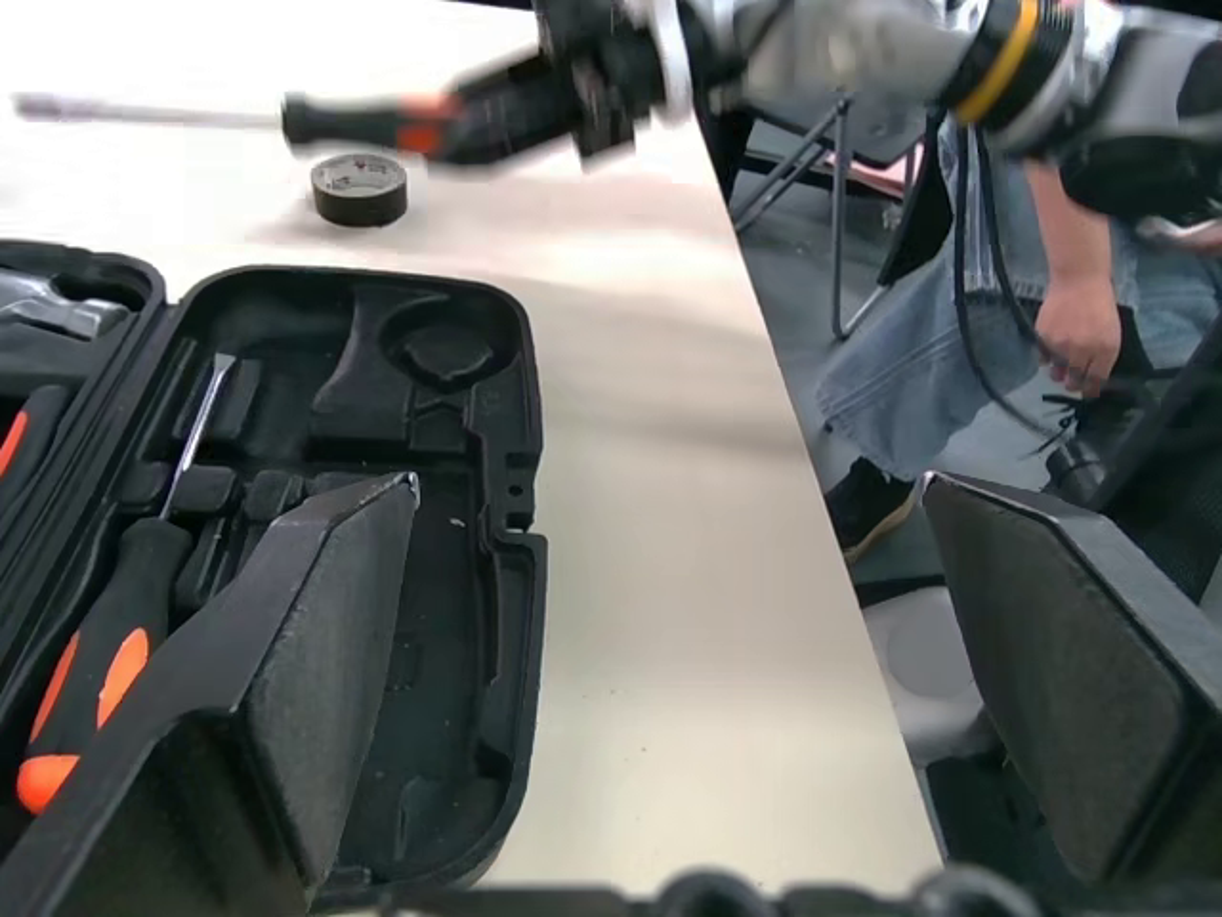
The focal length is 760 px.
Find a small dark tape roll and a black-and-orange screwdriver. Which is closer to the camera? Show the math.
Small dark tape roll: at (358, 186), depth ≈ 39.1 cm
Black-and-orange screwdriver: at (125, 625), depth ≈ 20.7 cm
Compare the depths: 20.7 < 39.1
Closer: black-and-orange screwdriver
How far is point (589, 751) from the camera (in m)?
0.21
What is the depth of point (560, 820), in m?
0.20
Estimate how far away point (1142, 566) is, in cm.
7.0
